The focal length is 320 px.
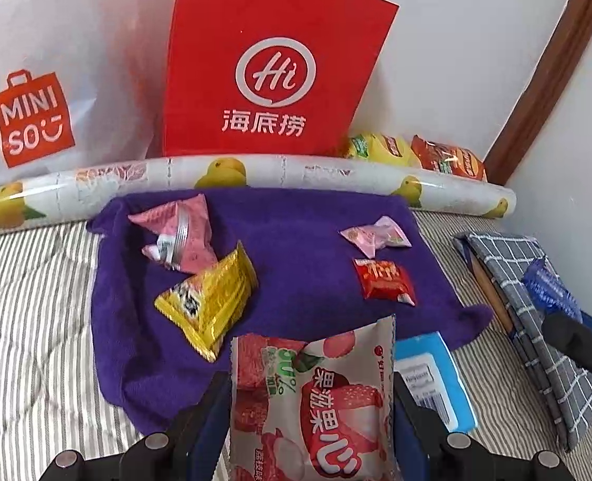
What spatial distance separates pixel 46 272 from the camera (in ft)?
0.831

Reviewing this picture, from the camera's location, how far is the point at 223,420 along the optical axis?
9.4 centimetres

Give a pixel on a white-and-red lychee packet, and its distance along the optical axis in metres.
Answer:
(313, 404), 0.101 metres

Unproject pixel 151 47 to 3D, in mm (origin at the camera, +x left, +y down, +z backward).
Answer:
(169, -238, -306)

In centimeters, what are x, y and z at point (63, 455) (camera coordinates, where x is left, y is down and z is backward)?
(6.4, 5.4, -5.5)

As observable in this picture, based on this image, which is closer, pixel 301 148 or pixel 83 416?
pixel 83 416

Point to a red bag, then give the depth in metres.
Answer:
[271, 68], 0.308 metres

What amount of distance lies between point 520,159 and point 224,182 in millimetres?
680

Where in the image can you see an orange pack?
(452, 158)

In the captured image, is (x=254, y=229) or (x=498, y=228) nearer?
(x=254, y=229)

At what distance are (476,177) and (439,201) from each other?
0.199m

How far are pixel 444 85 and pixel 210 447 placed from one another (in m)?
0.636

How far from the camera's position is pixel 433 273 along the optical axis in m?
0.344

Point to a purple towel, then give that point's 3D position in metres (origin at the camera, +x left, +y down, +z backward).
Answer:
(292, 247), at (0.004, 0.007, -0.350)

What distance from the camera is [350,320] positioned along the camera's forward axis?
0.298 metres

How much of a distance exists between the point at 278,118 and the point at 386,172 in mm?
155

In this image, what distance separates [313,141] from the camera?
1.295ft

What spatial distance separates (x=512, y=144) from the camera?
60.7cm

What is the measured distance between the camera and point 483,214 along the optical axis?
1.713ft

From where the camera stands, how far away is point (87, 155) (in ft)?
0.917

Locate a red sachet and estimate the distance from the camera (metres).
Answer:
(384,281), 0.316 metres

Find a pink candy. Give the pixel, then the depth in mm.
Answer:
[378,238], 364 mm

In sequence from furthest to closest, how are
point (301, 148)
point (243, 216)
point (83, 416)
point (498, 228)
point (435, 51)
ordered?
point (498, 228) → point (435, 51) → point (301, 148) → point (243, 216) → point (83, 416)
